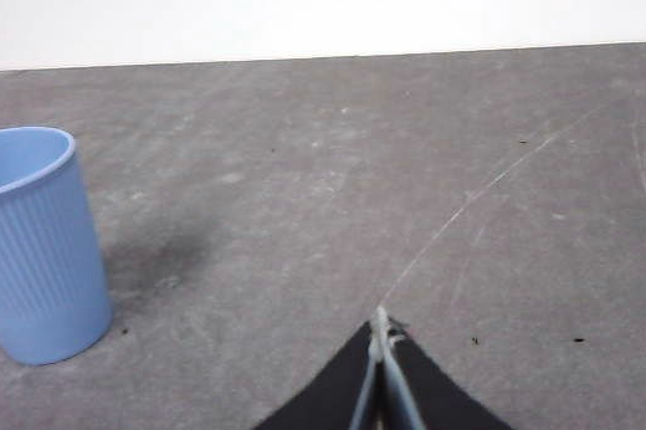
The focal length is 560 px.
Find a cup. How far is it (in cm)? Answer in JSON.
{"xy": [41, 297], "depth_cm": 27.2}
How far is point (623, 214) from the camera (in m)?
0.385
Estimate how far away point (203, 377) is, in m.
0.286
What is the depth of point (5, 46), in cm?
76.1
